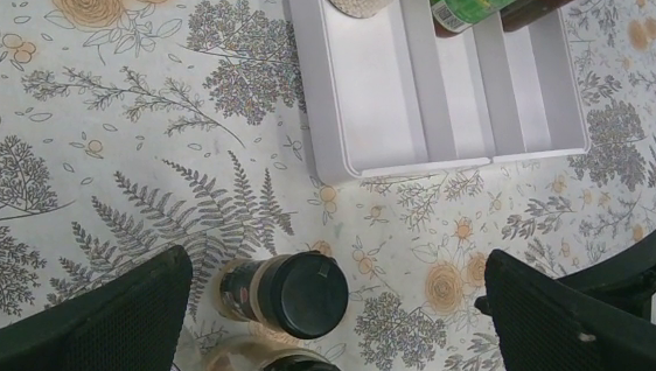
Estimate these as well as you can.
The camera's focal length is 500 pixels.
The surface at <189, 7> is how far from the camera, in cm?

It's about 34.1cm away.

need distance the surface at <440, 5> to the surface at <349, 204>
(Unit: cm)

Looks like 18.1cm.

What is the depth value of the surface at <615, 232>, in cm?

About 52.6cm from the camera.

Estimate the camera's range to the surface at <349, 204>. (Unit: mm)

About 376mm.

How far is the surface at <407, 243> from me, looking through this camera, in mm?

That's 397mm.

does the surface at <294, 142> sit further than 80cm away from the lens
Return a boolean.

False

